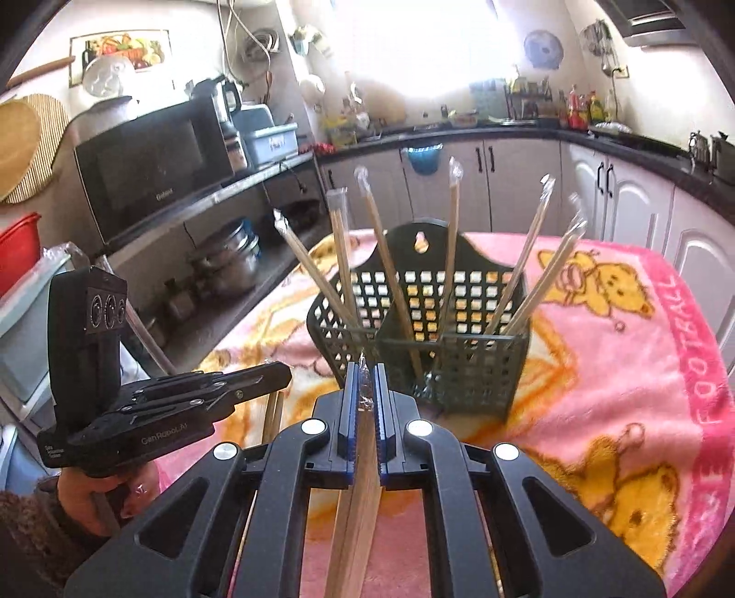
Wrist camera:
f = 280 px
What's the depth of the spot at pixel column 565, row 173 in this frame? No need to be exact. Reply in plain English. Relative to the camera, the spot at pixel column 565, row 173 sits at a depth of 101cm.
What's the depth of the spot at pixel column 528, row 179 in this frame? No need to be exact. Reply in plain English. Relative to the camera, the spot at pixel column 528, row 179 sits at a depth of 112cm.
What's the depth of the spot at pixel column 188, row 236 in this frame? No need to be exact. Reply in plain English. Relative to the camera, the spot at pixel column 188, row 236 sits at a depth of 100cm.
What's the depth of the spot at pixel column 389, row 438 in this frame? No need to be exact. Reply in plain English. Relative to the camera, the spot at pixel column 389, row 438 sits at a depth of 7cm.
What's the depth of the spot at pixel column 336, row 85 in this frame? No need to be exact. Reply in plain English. Relative to the camera, the spot at pixel column 336, row 85 sits at a depth of 146cm.
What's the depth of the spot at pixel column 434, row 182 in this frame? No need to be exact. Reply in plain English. Relative to the camera, the spot at pixel column 434, row 182 sits at a depth of 127cm.
